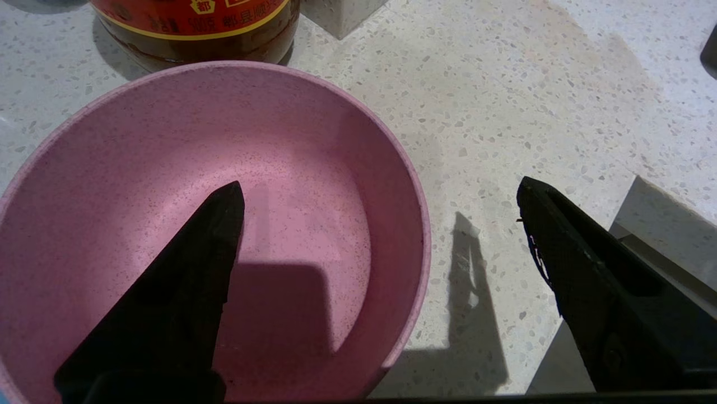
how far point 291,123 from point 8,155
a. 13.1 centimeters
b. 6.8 centimeters
c. 3.5 centimeters
d. 1.8 centimeters
=> a
how far point 213,108 from point 299,191
a. 9.5 centimeters
b. 19.5 centimeters
c. 4.7 centimeters
=> c
how far point 22,139 from point 200,115
a. 9.6 centimeters
b. 4.8 centimeters
=> a
I'd like the distance from the camera to point 213,108.
a. 21.8 centimeters
b. 13.7 centimeters
=> b
Compute the depth of point 291,123 in camera coordinates.
a. 14.4 centimeters
b. 6.5 centimeters
c. 3.0 centimeters
=> a
